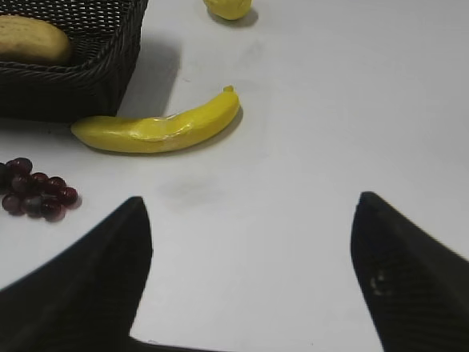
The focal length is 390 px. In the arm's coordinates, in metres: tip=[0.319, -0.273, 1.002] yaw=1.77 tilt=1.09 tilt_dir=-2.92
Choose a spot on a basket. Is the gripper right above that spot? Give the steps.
Basket: pixel (104, 88)
Where the gripper would land: below the picture
Gap right in the picture ≈ -0.147 m
Gap up in the picture ≈ 0.227 m
Picture right, in the arm's axes = (cos(yaw), sin(yaw)) = (cos(1.77), sin(1.77)) = (-0.198, 0.980)
Picture up, in the arm's axes = (-sin(yaw), cos(yaw)) = (-0.980, -0.198)
Move = gap right · picture right + gap up · picture up = -0.147 · (-0.198, 0.980) + 0.227 · (-0.980, -0.198) = (-0.193, -0.189) m
Goal = tip + move = (0.319, -0.273) + (-0.193, -0.189) = (0.126, -0.462) m
Length of the move = √((-0.193)² + (-0.189)²) = 0.270 m
Lined up (within 0.02 m)? 0.270 ≥ 0.02, so no
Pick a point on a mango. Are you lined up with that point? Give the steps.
Mango: pixel (30, 39)
Where the gripper would land: below the picture
Gap right in the picture ≈ -0.237 m
Gap up in the picture ≈ 0.294 m
Picture right, in the arm's axes = (cos(yaw), sin(yaw)) = (cos(1.77), sin(1.77)) = (-0.198, 0.980)
Picture up, in the arm's axes = (-sin(yaw), cos(yaw)) = (-0.980, -0.198)
Move = gap right · picture right + gap up · picture up = -0.237 · (-0.198, 0.980) + 0.294 · (-0.980, -0.198) = (-0.241, -0.290) m
Goal = tip + move = (0.319, -0.273) + (-0.241, -0.290) = (0.078, -0.563) m
Length of the move = √((-0.241)² + (-0.290)²) = 0.377 m
Lined up (within 0.02 m)? 0.377 ≥ 0.02, so no
